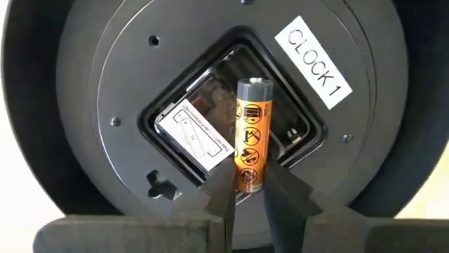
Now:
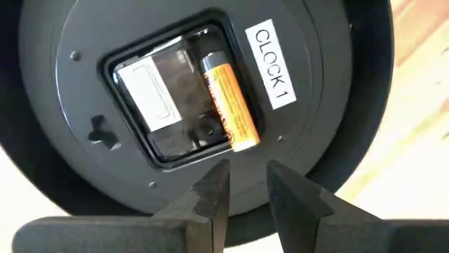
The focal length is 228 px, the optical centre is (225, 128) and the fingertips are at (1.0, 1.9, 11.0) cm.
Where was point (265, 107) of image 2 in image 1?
[319, 108]
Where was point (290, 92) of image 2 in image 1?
[343, 85]
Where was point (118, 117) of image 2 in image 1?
[171, 166]
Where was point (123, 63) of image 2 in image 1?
[162, 114]
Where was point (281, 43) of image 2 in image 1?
[318, 38]
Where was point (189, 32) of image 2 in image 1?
[215, 61]
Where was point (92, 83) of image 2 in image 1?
[138, 142]
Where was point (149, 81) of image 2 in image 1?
[191, 122]
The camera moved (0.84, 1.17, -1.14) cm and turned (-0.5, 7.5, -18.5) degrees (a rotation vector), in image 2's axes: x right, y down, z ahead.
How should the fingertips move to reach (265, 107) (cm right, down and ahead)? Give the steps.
Same point in image 1: (319, 108)
Lens distortion: small
Corrected for the turn = (319, 108) rotated by (0.5, -7.5, 18.5) degrees = (288, 132)
Disparity in y = 132 - 107 = 25 px
Pixels from centre = 132 - 128 = 4 px
Depth = (focal length × move down - pixels from centre × move ahead) / disparity = (228 × 1.17 - 4 × (-1.14)) / 25 = (266.76 - (-4.56)) / 25 = 271.32 / 25 = 10.9 cm
Right of the camera = (x - centre x) × depth / focal length = (265 - 225) × 10.9 / 228 = 1.9 cm
Down from the camera = (y - centre y) × depth / focal length = (107 - 128) × 10.9 / 228 = -1.0 cm
Offset = (right, down, depth) - fingertips = (1.9, -1.0, 10.9) - (1.0, 1.9, 11.0) = (0.9, -2.9, -0.1) cm
Between the fingers? no
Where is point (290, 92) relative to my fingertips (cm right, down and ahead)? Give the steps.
Same point in image 1: (343, 85)
Lens distortion: small
Corrected for the turn = (343, 85) rotated by (0.5, -7.5, 18.5) degrees = (315, 118)
Disparity in y = 118 - 92 = 26 px
Pixels from centre = 118 - 128 = -10 px
Depth = (focal length × move down - pixels from centre × move ahead) / disparity = (228 × 1.17 - (-10) × (-1.14)) / 26 = (266.76 - 11.4) / 26 = 255.36 / 26 = 9.8 cm
Right of the camera = (x - centre x) × depth / focal length = (290 - 225) × 9.8 / 228 = 2.8 cm
Down from the camera = (y - centre y) × depth / focal length = (92 - 128) × 9.8 / 228 = -1.5 cm
Offset = (right, down, depth) - fingertips = (2.8, -1.5, 9.8) - (1.0, 1.9, 11.0) = (1.8, -3.4, -1.2) cm
Between the fingers? no
